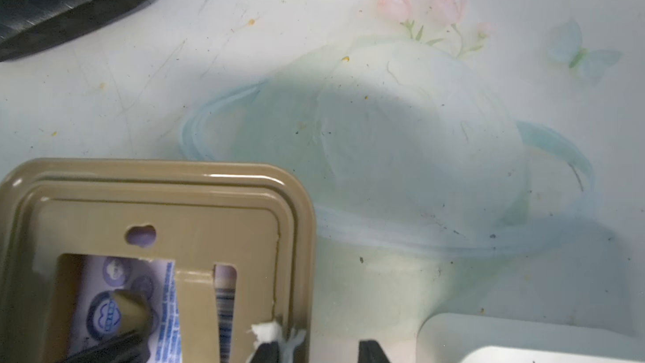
Sighting down the gripper, is the white scrap at x=267, y=331 within 4 cm of that line?
Answer: yes
